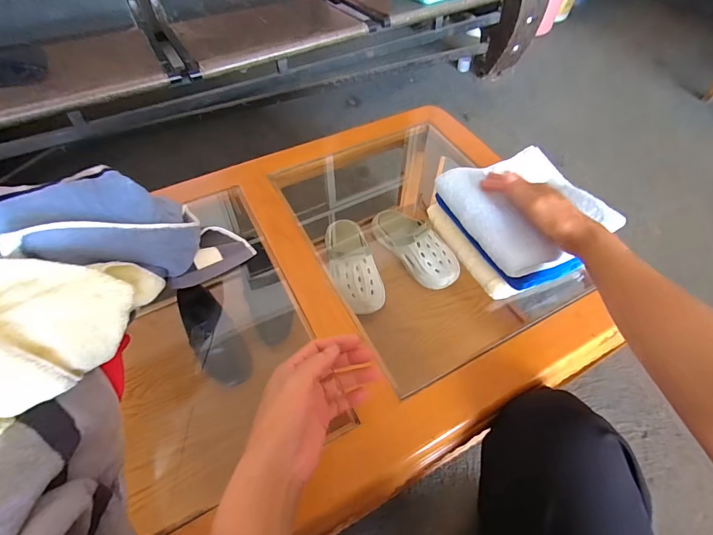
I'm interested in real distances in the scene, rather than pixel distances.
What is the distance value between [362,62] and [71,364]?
4.094 ft

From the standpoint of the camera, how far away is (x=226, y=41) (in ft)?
3.669

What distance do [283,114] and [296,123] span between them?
0.057m

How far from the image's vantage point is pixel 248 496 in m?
0.261

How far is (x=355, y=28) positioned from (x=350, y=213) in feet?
1.769

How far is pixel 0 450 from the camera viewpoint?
0.299 meters

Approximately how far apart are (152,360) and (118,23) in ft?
3.641

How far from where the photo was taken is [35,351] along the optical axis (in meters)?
0.320

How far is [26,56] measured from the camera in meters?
0.945

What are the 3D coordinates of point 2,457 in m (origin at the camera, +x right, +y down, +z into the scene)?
(-0.281, 0.151, 0.295)

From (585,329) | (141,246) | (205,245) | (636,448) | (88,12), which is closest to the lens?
(141,246)

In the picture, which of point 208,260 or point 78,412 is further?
point 208,260

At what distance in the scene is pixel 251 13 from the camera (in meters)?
1.183

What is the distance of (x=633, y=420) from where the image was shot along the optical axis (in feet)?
2.509

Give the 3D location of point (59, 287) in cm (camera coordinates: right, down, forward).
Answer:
(-27.4, 1.8, 34.2)

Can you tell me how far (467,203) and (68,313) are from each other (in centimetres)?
45.8

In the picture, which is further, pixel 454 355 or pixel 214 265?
pixel 454 355

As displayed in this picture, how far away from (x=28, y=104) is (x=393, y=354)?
1.051 m

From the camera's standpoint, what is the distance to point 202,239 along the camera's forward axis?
558mm

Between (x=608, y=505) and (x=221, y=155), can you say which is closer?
(x=608, y=505)

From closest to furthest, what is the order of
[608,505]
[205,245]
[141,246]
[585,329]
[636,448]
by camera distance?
[608,505] → [141,246] → [585,329] → [205,245] → [636,448]

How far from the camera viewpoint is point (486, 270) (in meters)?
0.511

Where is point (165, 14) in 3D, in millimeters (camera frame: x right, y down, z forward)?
(-630, -831, 1224)
